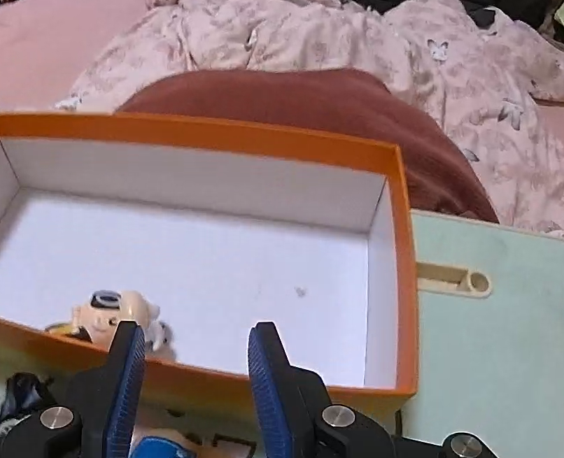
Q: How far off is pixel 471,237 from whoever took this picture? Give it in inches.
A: 10.4 inches
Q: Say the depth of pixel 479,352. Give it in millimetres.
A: 211 millimetres
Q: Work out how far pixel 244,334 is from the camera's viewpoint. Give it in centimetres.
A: 20.7 centimetres
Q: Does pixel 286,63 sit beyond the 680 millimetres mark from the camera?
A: no
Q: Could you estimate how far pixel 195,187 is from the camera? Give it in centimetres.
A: 23.9 centimetres
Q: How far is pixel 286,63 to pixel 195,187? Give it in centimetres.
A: 33.3 centimetres
